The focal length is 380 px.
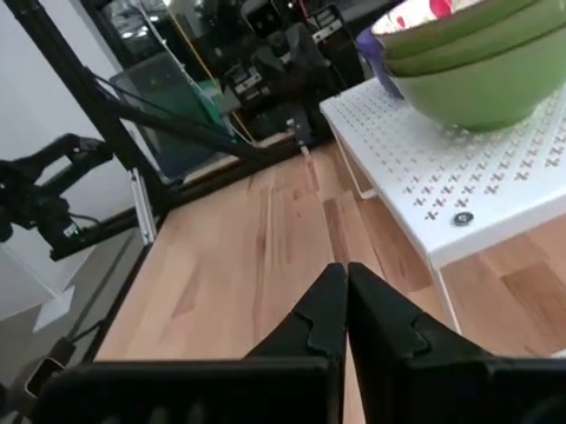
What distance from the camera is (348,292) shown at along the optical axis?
84mm

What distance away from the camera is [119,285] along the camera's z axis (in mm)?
616

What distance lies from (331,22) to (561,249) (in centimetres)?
40.1

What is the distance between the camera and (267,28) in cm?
52.5

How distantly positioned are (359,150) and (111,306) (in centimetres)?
45.3

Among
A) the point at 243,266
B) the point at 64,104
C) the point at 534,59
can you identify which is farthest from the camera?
the point at 64,104

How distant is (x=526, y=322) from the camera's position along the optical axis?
25.9cm

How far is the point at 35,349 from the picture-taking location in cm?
224.6

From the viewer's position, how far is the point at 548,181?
0.549 feet

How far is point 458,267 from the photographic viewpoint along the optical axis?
0.33 meters

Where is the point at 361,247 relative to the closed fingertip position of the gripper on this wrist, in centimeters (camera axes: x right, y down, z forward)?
(6.9, 2.1, 31.1)

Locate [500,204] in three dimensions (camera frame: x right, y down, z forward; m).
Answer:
(0.101, -0.004, 0.170)

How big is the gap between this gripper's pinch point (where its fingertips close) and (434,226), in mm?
90

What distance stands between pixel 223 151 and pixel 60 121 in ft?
8.13

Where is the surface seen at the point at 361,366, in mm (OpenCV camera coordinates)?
(18, 35, 84)

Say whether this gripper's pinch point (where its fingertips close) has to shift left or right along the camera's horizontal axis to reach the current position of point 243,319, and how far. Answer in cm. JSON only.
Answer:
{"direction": "left", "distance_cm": 6.0}

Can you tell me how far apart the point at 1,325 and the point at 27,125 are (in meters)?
1.38

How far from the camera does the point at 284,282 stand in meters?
0.43

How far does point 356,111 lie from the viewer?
0.37 metres

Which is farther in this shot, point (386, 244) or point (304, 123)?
point (304, 123)

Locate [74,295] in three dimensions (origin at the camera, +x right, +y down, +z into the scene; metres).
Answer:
(-1.378, 0.553, 2.629)

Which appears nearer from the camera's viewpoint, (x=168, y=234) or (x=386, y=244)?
(x=386, y=244)

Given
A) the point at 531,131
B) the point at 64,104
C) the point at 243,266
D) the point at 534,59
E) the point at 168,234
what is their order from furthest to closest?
the point at 64,104 > the point at 168,234 > the point at 243,266 > the point at 531,131 > the point at 534,59

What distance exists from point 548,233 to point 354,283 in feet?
1.02

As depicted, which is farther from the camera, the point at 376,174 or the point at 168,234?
the point at 168,234

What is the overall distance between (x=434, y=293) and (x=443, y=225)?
16.5 centimetres

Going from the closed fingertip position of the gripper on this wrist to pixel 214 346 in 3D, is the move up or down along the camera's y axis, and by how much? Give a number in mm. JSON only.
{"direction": "down", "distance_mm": 117}
